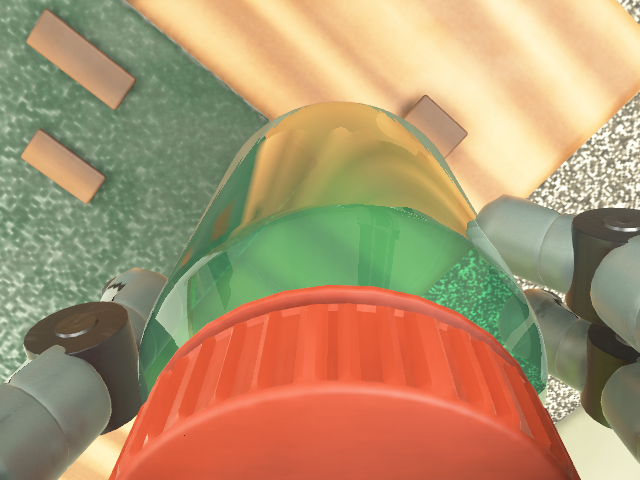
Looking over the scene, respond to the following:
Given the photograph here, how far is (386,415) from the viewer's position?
65mm

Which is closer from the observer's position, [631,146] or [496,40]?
[496,40]

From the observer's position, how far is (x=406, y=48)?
277mm

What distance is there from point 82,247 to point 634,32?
0.988 ft

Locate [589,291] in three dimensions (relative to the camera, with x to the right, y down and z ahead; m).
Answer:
(0.046, 0.009, 0.099)

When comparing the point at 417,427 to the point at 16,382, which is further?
the point at 16,382

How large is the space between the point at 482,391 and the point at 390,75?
236 mm

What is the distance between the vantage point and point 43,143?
0.949ft

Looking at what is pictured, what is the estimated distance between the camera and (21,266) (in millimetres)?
321

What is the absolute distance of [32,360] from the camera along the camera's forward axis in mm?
94

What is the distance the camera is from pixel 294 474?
0.227ft

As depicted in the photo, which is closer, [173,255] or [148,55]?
[148,55]

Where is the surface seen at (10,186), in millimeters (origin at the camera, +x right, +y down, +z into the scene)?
(-163, -28, 302)

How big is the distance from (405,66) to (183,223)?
141 millimetres

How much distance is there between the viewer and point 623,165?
1030 mm

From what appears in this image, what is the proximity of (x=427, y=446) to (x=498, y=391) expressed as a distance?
0.012 meters

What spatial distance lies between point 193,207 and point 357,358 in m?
0.248

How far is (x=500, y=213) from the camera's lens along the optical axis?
113 millimetres

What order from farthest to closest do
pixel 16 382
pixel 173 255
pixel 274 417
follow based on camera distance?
pixel 173 255, pixel 16 382, pixel 274 417

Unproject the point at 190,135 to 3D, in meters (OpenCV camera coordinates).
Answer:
(-0.065, -0.053, 0.289)

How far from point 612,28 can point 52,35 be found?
26.3 cm

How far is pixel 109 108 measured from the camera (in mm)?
284

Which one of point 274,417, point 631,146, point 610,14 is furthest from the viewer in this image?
point 631,146
